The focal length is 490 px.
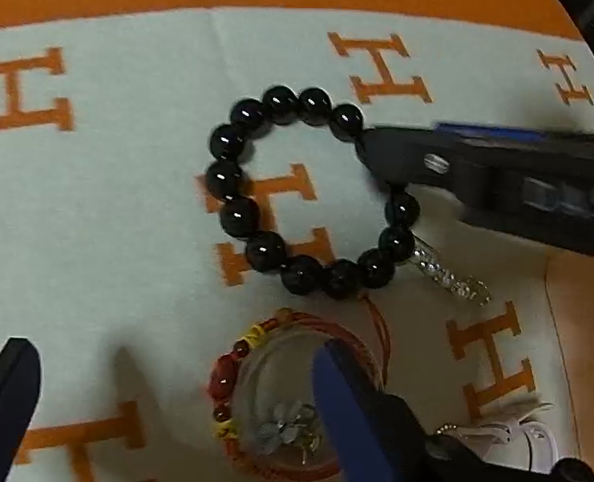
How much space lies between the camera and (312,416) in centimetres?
16.6

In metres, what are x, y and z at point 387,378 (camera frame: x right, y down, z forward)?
(0.037, 0.053, 0.186)

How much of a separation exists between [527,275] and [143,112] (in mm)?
196

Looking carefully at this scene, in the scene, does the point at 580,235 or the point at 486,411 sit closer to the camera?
the point at 580,235

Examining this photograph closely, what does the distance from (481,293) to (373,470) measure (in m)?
0.149

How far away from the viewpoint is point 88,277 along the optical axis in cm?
15.7

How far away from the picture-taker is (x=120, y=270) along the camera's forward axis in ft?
0.532

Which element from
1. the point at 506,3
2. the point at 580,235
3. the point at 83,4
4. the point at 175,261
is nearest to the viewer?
the point at 580,235

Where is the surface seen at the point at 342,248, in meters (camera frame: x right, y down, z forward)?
(0.018, 0.003, 0.196)

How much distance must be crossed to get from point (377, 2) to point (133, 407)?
0.788 ft

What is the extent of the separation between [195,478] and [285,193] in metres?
0.112

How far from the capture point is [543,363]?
21.9 cm

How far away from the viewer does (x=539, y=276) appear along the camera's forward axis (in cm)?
23.3

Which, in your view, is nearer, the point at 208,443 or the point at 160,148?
the point at 208,443

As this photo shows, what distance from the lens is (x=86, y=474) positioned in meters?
0.137

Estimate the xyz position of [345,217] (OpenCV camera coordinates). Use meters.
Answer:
(0.020, -0.009, 0.201)

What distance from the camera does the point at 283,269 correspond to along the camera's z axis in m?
0.179

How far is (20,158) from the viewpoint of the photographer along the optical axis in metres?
0.161

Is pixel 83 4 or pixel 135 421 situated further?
pixel 83 4

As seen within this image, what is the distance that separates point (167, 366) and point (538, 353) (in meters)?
0.176

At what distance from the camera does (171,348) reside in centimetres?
16.1

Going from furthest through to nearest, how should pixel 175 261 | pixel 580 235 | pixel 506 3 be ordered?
pixel 506 3
pixel 175 261
pixel 580 235

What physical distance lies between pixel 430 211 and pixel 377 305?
5.3 cm
